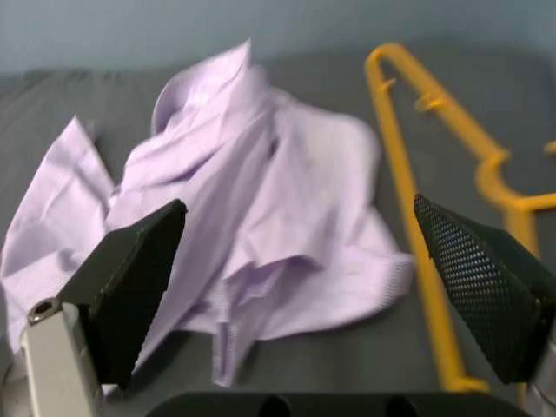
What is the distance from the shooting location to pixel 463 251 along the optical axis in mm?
95

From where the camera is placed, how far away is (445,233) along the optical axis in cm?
10.4

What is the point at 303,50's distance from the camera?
0.519 metres

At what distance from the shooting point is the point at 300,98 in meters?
0.440

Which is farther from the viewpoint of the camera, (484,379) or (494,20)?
(494,20)

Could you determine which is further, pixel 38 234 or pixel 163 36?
pixel 163 36

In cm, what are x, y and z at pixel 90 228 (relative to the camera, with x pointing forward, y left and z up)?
(34.7, 22.8, -1.8)

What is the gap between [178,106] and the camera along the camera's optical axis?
0.395 metres

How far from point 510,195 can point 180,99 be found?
40.1 cm

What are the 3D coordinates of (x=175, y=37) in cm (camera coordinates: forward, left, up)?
(60.4, 21.5, 27.8)

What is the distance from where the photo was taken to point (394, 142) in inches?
13.49

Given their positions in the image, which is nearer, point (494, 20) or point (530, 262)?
point (530, 262)

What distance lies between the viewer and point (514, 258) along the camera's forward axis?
0.265 ft

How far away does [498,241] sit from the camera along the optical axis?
3.44 inches

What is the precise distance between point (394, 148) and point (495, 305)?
27.8 cm

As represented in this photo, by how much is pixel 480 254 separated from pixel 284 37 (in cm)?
50.4

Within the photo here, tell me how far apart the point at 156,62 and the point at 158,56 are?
13 millimetres
